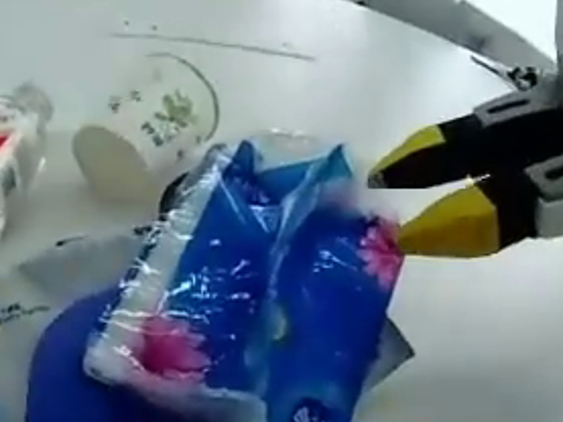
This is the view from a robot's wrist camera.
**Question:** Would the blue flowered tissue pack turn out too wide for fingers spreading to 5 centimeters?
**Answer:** Yes

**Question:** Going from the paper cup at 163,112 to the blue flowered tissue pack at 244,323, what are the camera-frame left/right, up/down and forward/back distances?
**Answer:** Right: 4.8 centimeters, down: 10.7 centimeters, back: 7.1 centimeters

